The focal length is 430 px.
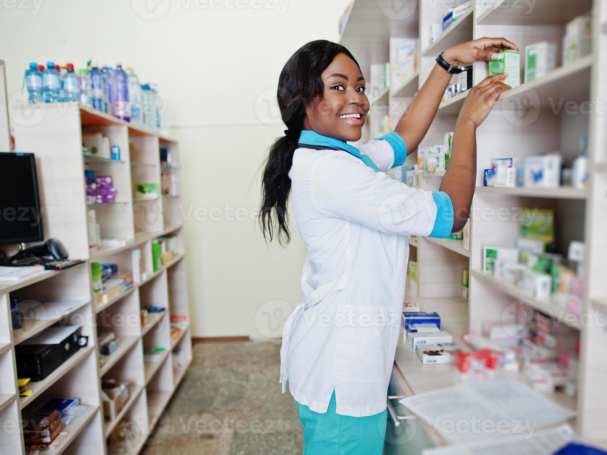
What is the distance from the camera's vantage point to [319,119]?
48.8 inches

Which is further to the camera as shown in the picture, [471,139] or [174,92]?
[174,92]

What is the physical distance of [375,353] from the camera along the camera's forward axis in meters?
1.20

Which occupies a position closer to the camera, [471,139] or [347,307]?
[471,139]

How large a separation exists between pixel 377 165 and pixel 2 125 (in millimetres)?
1743

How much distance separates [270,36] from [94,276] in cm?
262

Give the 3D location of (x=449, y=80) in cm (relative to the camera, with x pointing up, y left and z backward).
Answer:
(46, -46, -135)

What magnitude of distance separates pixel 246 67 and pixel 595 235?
3.67 m

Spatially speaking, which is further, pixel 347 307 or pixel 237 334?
pixel 237 334

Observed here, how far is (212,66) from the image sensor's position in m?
3.87

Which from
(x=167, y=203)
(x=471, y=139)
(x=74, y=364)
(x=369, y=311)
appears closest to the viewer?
(x=471, y=139)

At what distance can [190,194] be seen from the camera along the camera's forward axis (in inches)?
158

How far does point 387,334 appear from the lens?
121 centimetres

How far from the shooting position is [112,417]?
241 cm

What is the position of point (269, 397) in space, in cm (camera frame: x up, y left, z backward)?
(-127, 26, -321)

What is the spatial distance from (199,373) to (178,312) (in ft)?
1.84

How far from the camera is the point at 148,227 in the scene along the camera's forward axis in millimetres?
3187

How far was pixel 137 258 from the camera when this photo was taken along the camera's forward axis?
2.76m

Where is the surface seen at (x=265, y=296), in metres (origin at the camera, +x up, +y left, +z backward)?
(-0.66, 0.36, -4.11)

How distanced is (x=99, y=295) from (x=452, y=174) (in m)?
1.97

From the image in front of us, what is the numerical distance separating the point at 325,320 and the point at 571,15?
2.94 ft

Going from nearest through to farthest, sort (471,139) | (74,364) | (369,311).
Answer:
(471,139), (369,311), (74,364)

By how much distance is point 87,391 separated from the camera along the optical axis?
2.19 meters
